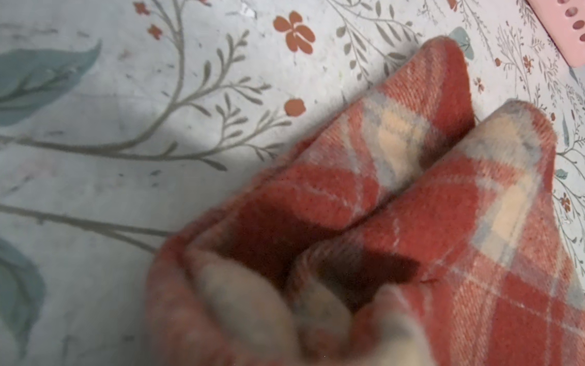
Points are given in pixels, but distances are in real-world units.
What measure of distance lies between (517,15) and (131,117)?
290 mm

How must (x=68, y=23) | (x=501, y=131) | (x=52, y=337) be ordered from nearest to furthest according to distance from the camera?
(x=52, y=337) → (x=68, y=23) → (x=501, y=131)

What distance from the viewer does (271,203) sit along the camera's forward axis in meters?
0.10

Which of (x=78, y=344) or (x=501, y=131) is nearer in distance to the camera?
(x=78, y=344)

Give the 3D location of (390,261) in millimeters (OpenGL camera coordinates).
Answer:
(33, -24, -110)

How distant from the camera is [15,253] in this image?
3.30 inches

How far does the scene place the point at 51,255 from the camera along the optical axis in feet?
0.28

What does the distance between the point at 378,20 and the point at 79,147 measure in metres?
0.13

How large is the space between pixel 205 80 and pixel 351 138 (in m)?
0.05

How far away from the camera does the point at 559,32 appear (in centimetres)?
28.4

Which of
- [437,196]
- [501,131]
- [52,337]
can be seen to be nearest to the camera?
[52,337]

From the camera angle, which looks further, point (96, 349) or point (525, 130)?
point (525, 130)

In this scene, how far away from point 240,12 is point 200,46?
0.02 metres

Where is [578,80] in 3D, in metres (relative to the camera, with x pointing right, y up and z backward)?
(0.279, 0.094, -0.313)

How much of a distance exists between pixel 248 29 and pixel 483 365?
158 millimetres

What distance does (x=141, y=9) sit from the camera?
0.372ft

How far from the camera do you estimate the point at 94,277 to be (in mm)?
89

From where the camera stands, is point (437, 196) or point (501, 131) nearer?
point (437, 196)

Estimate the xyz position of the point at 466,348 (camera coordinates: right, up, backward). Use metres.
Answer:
(0.075, -0.067, -0.133)

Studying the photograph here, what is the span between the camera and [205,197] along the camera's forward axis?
0.11 metres

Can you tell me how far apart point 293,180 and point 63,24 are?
67 millimetres

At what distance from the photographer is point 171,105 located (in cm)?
11.0

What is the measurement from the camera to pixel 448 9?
0.679 ft
